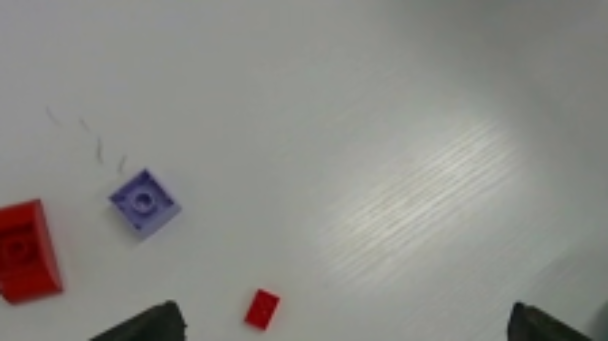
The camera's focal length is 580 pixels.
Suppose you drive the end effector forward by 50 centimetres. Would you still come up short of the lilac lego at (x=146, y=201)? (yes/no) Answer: no
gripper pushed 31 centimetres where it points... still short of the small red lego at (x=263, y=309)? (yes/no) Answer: no
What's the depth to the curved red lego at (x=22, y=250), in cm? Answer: 36.0 centimetres
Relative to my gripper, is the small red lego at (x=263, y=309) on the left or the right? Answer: left
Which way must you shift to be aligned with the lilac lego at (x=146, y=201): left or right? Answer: left
